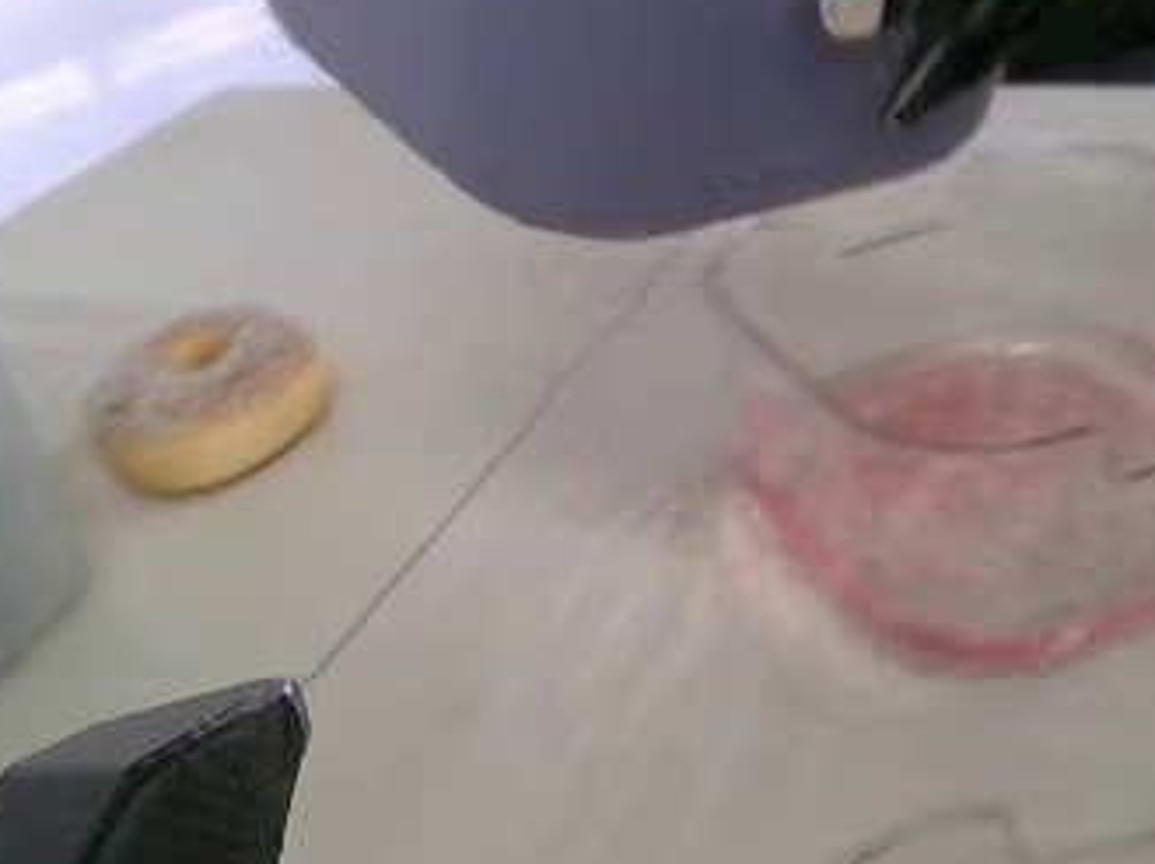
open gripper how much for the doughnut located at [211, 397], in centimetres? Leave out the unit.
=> 8.5
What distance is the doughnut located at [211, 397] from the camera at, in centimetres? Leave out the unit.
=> 46.1
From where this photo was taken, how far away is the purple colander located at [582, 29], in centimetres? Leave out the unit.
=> 23.7
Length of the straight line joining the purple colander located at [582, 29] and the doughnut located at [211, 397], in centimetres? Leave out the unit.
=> 26.4
